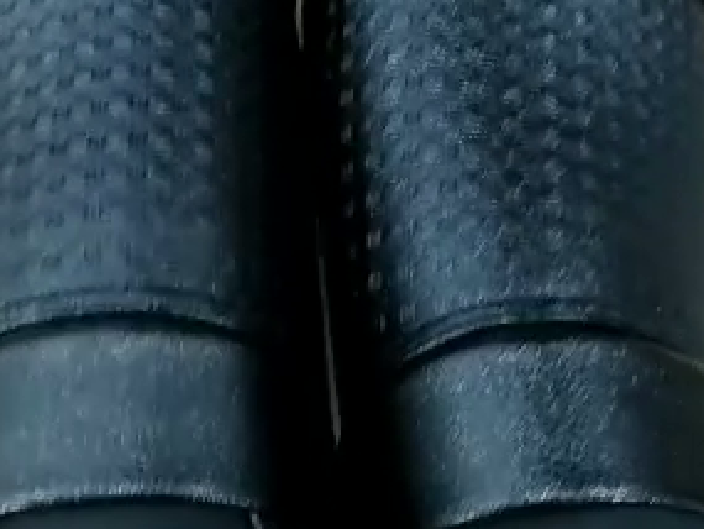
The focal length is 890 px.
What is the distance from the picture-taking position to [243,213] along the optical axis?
12.8cm

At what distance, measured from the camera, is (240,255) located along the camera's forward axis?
0.12m

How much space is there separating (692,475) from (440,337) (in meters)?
0.04

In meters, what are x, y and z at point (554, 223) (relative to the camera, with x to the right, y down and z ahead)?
(0.028, -0.006, 0.123)

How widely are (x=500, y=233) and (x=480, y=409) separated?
0.03 meters

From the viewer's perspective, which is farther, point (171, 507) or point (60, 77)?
point (60, 77)

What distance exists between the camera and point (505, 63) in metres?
0.13

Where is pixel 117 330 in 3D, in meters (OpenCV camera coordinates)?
(-0.031, 0.008, 0.114)

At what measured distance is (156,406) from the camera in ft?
0.36

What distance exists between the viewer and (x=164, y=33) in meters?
0.13

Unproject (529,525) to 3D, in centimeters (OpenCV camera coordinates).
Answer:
(2.2, 3.2, 10.6)

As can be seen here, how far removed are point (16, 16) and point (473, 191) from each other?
0.243 feet

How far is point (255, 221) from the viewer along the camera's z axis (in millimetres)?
129

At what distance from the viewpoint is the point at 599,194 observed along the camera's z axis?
0.409 ft

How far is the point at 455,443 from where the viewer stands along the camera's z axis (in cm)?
11.5

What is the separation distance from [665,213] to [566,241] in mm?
17

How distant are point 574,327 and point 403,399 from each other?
0.03 metres

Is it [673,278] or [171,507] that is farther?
[673,278]

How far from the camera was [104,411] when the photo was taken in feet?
0.35

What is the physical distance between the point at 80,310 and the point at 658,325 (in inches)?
3.13

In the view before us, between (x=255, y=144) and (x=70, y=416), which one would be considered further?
(x=255, y=144)
